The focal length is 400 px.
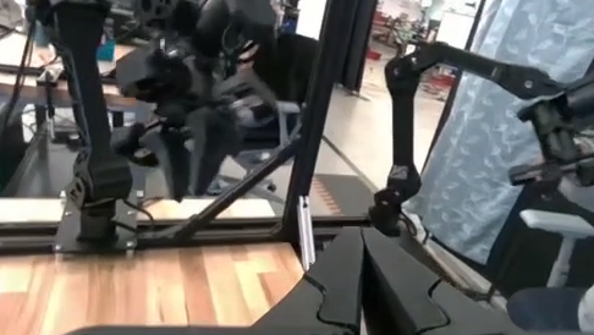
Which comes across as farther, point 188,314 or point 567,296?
point 567,296

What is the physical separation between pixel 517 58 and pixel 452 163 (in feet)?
2.22

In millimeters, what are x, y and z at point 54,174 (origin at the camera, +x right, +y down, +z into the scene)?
(-1389, 41, 2357)

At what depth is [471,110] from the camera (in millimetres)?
2249

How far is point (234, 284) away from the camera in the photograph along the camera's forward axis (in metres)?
0.70

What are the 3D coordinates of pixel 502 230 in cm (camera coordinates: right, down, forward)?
(117.1, 35.7, 215.7)

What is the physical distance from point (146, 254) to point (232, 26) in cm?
48.6

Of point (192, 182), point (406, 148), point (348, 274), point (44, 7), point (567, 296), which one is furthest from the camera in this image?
point (567, 296)

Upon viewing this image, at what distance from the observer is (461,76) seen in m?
2.40

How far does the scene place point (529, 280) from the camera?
1.98 meters

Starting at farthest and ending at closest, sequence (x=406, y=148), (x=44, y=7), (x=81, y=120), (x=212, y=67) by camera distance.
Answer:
1. (x=406, y=148)
2. (x=81, y=120)
3. (x=44, y=7)
4. (x=212, y=67)

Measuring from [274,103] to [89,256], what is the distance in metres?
0.49

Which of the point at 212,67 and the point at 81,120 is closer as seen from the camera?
the point at 212,67

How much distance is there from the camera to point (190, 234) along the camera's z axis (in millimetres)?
771

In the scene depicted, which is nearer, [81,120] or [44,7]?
[44,7]

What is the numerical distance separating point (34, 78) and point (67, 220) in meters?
1.08

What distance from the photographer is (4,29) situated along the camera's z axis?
2107 mm

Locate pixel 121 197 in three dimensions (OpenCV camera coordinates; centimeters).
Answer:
(-29.9, 5.2, 69.6)

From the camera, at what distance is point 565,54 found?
186.5 cm

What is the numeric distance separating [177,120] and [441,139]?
2.32m

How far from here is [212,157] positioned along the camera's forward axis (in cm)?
39.7

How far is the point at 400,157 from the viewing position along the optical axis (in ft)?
2.75

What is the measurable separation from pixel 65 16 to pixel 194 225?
0.40 metres
